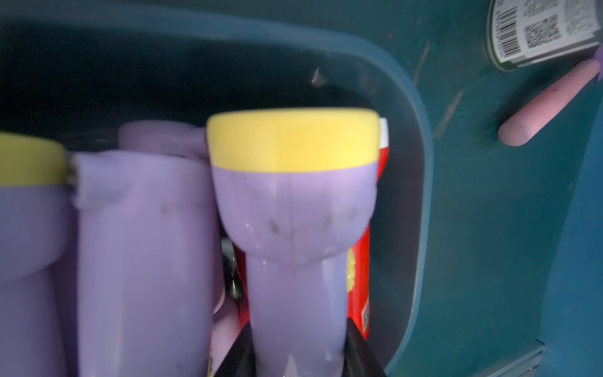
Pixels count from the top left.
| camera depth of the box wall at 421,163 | 3.7 inches |
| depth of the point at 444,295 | 9.4 inches |
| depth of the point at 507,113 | 8.2 inches |
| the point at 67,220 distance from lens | 2.4 inches |
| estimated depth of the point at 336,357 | 2.8 inches |
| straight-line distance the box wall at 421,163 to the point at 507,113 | 8.0 inches |
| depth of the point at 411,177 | 3.9 inches |
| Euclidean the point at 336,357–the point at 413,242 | 2.6 inches |
